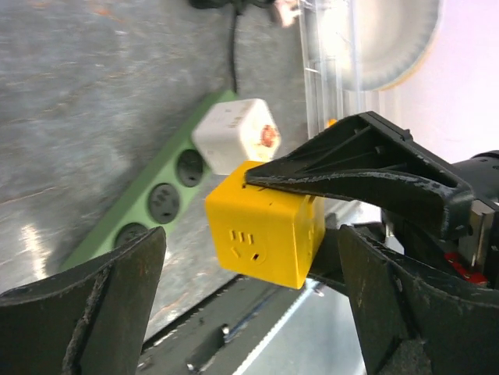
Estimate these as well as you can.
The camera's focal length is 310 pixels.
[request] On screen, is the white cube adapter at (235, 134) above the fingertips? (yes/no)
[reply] Yes
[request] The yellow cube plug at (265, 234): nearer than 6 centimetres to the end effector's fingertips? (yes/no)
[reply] Yes
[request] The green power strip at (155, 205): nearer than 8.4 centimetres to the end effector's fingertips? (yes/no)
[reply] No
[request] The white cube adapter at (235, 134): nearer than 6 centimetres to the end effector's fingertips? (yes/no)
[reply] No
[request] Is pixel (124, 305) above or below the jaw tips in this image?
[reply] Below
